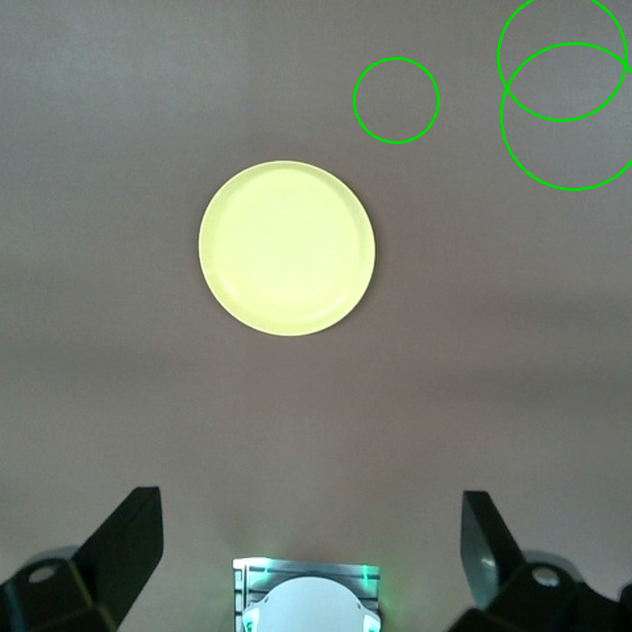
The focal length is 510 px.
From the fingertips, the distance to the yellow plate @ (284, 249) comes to 0.412 metres.
